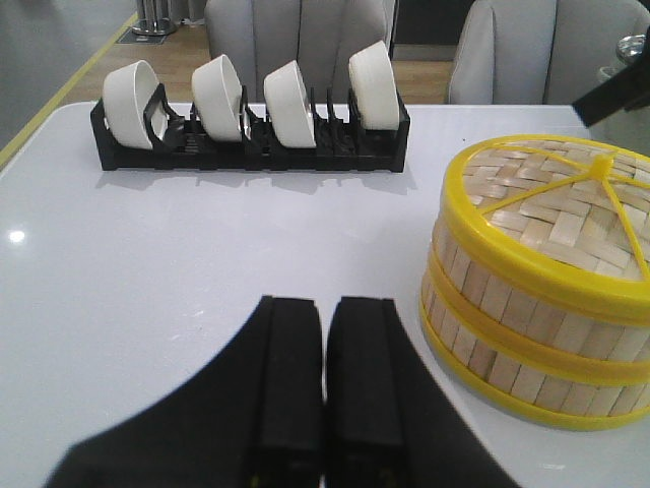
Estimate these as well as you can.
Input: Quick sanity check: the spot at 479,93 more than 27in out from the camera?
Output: Yes.
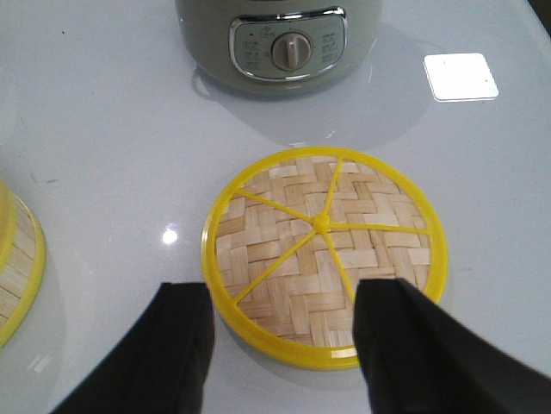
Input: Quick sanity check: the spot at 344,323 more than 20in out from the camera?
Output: No.
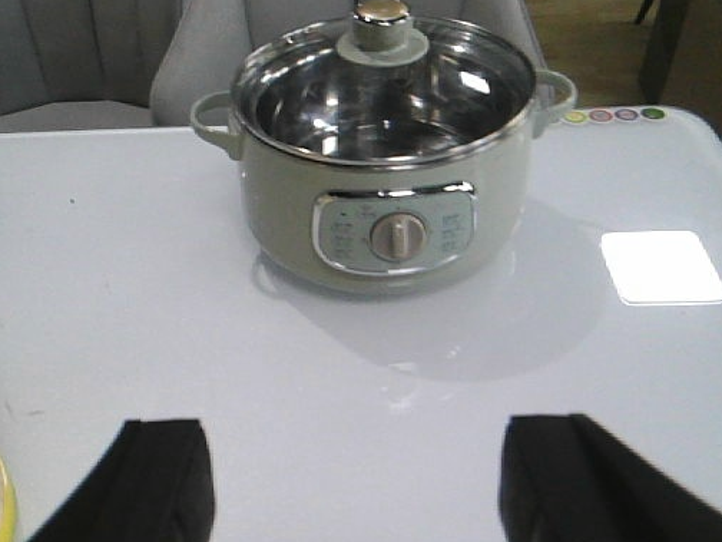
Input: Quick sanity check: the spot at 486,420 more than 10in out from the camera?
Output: Yes.
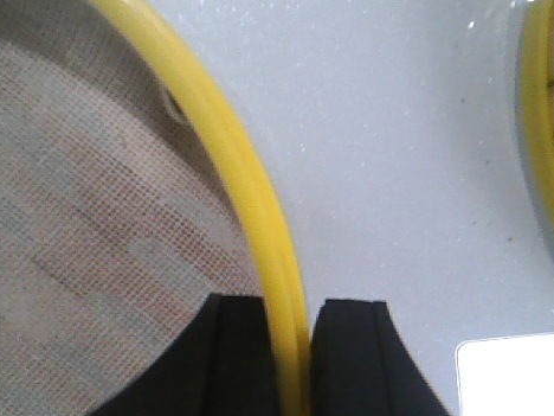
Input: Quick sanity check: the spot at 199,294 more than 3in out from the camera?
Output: Yes.
